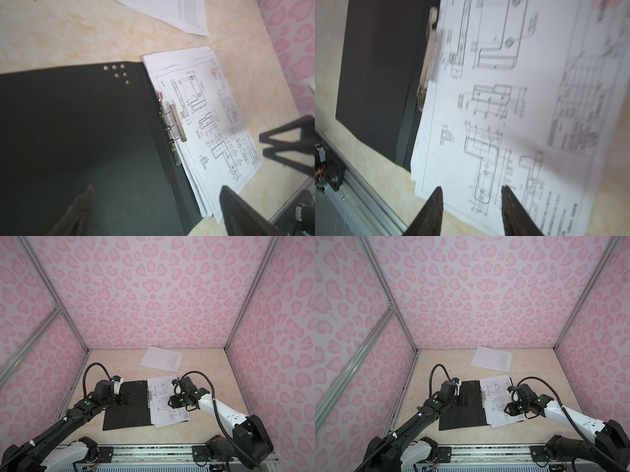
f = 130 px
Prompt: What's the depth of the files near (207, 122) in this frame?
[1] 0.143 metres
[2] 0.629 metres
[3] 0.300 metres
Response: [3] 0.300 metres

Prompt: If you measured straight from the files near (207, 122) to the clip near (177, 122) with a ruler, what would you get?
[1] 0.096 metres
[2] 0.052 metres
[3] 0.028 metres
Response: [1] 0.096 metres

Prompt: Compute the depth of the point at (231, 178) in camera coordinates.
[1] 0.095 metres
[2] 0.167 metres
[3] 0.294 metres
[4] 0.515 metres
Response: [3] 0.294 metres

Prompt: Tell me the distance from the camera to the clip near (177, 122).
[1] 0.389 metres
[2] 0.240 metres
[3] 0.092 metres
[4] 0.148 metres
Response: [2] 0.240 metres

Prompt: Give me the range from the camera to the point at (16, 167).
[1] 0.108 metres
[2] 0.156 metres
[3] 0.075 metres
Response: [2] 0.156 metres

